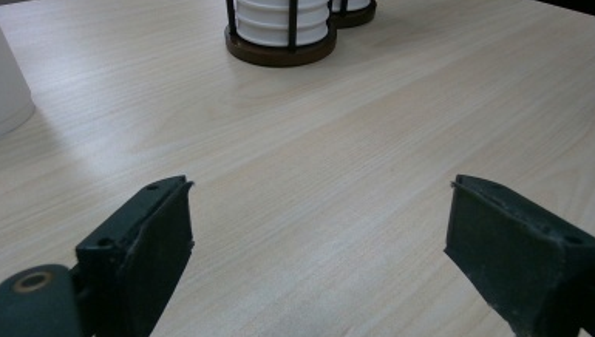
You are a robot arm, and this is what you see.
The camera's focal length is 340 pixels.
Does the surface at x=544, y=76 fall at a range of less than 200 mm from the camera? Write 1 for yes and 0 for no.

0

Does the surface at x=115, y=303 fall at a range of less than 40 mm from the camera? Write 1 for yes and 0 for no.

0

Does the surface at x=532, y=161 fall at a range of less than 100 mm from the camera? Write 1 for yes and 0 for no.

0

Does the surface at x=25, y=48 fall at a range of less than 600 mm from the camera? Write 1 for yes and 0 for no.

1

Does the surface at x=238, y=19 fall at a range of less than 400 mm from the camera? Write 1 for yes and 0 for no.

1

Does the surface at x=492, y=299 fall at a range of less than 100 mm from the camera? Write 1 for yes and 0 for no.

1

